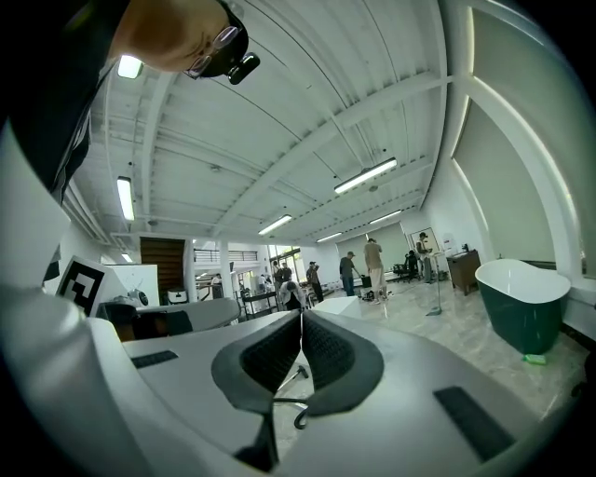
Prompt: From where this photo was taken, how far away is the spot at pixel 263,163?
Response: About 1.96 metres.

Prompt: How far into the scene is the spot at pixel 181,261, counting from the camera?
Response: About 3.68 metres.

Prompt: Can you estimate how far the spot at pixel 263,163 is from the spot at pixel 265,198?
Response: About 0.98 metres.

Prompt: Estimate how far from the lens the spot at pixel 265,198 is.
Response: About 2.89 metres.

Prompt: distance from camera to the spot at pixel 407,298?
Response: About 2.92 metres.

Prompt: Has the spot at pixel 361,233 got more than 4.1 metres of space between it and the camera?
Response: Yes.

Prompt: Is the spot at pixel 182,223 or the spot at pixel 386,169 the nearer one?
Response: The spot at pixel 386,169.

